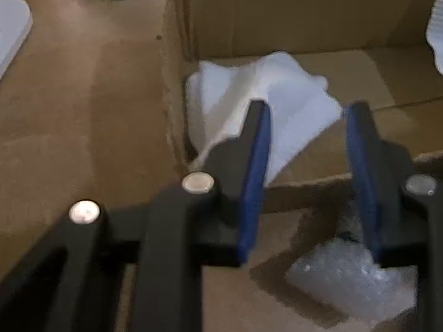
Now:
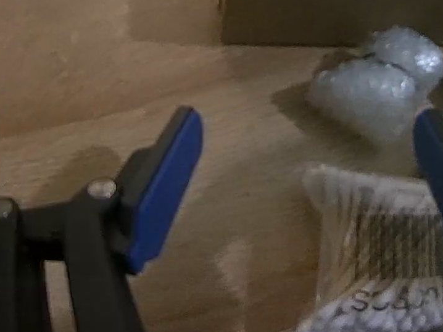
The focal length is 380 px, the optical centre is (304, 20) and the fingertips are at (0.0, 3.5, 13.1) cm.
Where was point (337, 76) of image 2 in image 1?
[311, 265]
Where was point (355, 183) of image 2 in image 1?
out of view
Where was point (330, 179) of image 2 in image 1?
out of view
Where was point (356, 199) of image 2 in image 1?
out of view
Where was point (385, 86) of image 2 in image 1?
[363, 273]
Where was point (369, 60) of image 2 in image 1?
[345, 241]
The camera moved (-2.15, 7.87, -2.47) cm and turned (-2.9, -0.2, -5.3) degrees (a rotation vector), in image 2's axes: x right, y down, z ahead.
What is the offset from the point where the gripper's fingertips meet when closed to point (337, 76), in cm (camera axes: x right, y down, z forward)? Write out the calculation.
Match in image 1: (311, 265)
Lens distortion: too large to triangulate
Depth by eye ≈ 17.8 cm
Right of the camera = (x - centre x) * depth / focal length = (337 - 304) * 17.8 / 380 = 1.5 cm
Down from the camera = (y - centre y) * depth / focal length = (76 - 20) * 17.8 / 380 = 2.6 cm
Offset = (right, down, depth) - fingertips = (1.5, 2.6, 17.8) - (0.0, 3.5, 13.1) = (1.5, -0.9, 4.7) cm
Would the fingertips close on that exact spot? no
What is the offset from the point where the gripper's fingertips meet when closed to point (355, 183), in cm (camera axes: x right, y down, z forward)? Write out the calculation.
Match in image 1: out of view, so can't triangulate
Depth by eye ≈ 13.7 cm
Right of the camera ≈ 2.0 cm
Down from the camera ≈ 6.3 cm
Offset = (right, down, depth) - fingertips = (2.0, 6.3, 13.7) - (0.0, 3.5, 13.1) = (2.0, 2.8, 0.6) cm
Would the fingertips close on that exact spot? no
